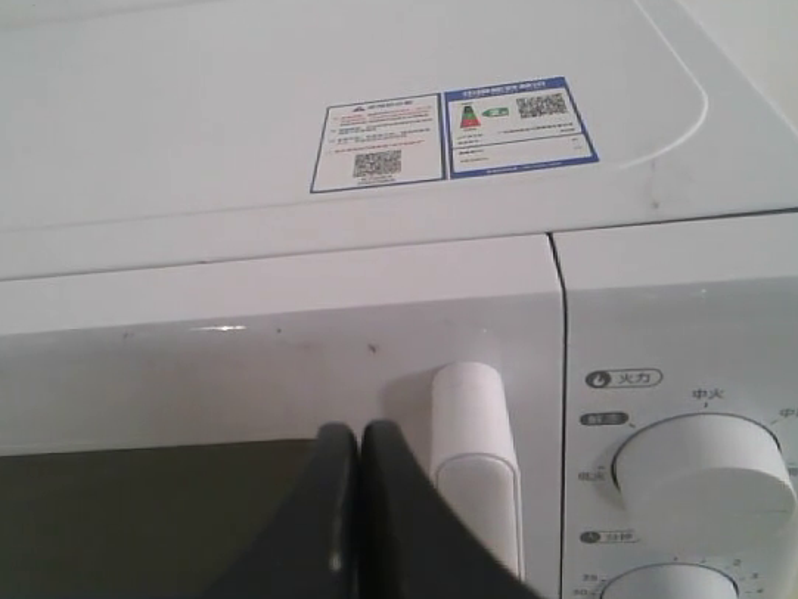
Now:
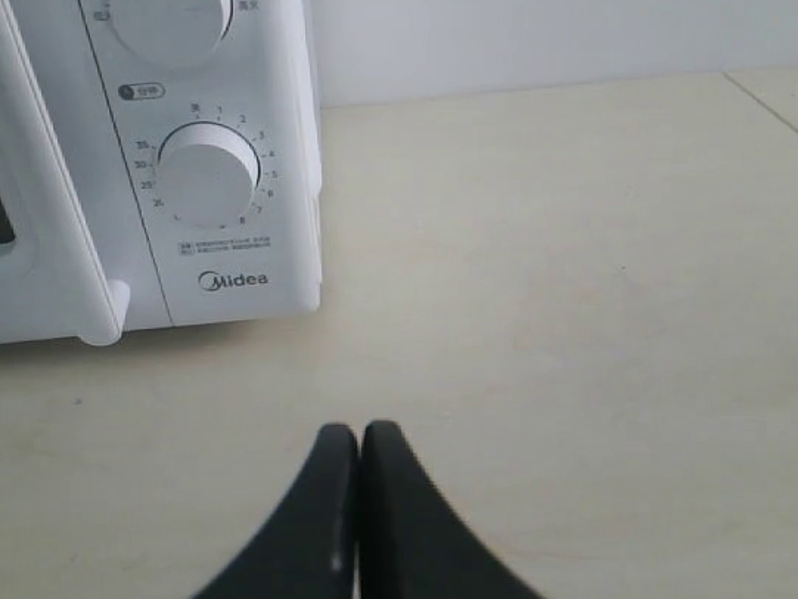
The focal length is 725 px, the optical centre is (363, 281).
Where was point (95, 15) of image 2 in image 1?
[579, 475]
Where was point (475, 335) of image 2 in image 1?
out of view
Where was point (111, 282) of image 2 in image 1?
out of view
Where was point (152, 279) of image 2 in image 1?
out of view
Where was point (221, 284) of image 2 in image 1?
out of view
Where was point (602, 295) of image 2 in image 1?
out of view
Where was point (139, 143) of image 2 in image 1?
[586, 576]
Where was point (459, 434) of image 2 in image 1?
out of view
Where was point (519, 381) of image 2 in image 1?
out of view
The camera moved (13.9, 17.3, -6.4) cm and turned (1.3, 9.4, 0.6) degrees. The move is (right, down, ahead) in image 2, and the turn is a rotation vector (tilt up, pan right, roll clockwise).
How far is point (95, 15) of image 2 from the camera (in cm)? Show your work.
In image 1: (579, 475)
Lens distortion: small
Corrected for the turn = (579, 475) rotated by (-1.3, -9.4, -0.6) degrees = (457, 484)
Disparity in y = 484 − 15 = 469 px
Pixels from centre = 484 − 281 = 203 px
Depth = (focal length × move down − pixels from centre × move ahead) / disparity = (725 × 17.3 − 203 × (-6.4)) / 469 = (12542.5 − (-1299.2)) / 469 = 13841.7 / 469 = 29.5 cm
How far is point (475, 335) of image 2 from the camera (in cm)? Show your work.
In image 1: out of view, so can't triangulate
Depth by eye ≈ 39.9 cm
